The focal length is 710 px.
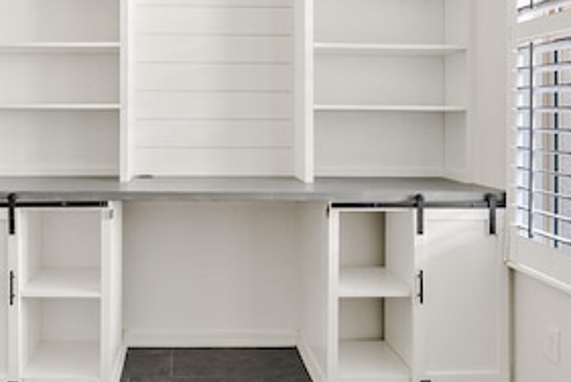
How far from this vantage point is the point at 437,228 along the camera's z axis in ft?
9.72

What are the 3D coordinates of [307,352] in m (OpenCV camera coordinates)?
(0.09, 0.72, 3.37)

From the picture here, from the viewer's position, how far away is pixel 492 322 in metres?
3.04

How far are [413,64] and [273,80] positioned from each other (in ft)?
2.25

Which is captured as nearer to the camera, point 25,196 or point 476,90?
point 25,196

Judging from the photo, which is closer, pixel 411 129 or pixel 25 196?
pixel 25 196

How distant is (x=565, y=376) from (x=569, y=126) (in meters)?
0.88

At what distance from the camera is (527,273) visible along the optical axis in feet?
9.30

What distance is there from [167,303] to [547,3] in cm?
216

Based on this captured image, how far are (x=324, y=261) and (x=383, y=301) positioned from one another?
635mm

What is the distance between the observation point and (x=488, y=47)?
3.08 meters

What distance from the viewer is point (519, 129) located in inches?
111

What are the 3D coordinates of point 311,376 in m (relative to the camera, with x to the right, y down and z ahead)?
(0.10, 0.79, 3.24)

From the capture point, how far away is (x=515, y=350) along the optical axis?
306cm

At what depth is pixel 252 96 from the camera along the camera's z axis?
11.2ft

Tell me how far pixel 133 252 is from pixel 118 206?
20.2 inches

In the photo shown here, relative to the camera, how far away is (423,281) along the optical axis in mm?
2976

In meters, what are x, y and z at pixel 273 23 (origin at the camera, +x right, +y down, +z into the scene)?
(-0.06, -0.81, 3.38)

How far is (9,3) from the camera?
125 inches

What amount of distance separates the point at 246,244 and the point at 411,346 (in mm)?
926

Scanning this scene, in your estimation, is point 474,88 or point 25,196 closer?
point 25,196
